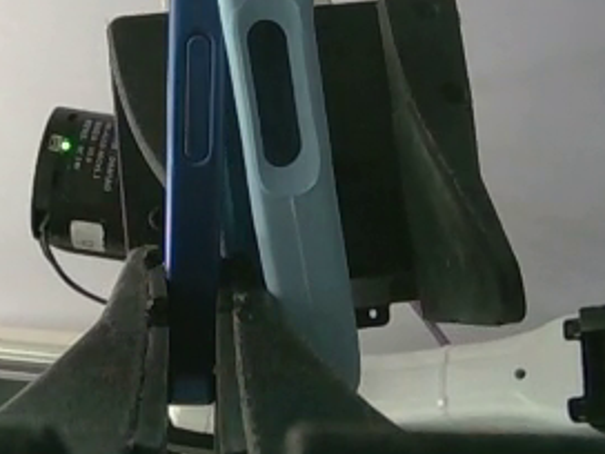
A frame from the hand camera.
Q1. Looking at this photo, what's the depth of the spot at pixel [379, 397]?
[A] 102.5 centimeters [B] 57.8 centimeters
A1. B

Q2. How far is the spot at pixel [583, 10] from the spot at pixel [105, 154]?
[A] 33.6 centimeters [B] 22.0 centimeters [C] 51.2 centimeters [D] 14.5 centimeters
A2. C

Q3. From this vantage point, how far off is the spot at pixel [392, 381]?
[A] 31.2 centimeters [B] 57.8 centimeters
A3. B

Q4. Depth to the spot at pixel [105, 154], please.
[A] 92.6 centimeters [B] 33.3 centimeters [C] 154.5 centimeters [D] 55.5 centimeters
A4. B

Q5. i need the depth for the spot at pixel [343, 21]
[A] 126.5 centimeters [B] 12.4 centimeters [C] 26.9 centimeters [D] 58.3 centimeters
A5. C

Q6. Next, the distance between the spot at pixel [343, 21] and the spot at pixel [65, 408].
[A] 30.1 centimeters [B] 20.6 centimeters
A6. B

Q7. Range to the spot at pixel [583, 10]?
[A] 141.8 centimeters [B] 71.8 centimeters
A7. B

